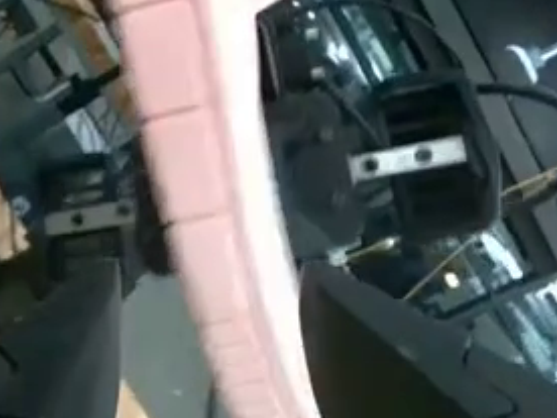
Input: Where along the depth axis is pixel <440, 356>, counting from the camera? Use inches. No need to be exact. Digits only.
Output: 3
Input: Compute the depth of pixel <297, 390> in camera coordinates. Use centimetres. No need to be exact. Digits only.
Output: 17
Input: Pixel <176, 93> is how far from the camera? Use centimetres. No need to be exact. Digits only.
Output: 14
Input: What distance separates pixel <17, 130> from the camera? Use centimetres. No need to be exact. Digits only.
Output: 227
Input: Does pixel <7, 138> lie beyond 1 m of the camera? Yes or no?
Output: yes
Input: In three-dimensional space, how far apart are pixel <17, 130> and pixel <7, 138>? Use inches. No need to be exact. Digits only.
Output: 3
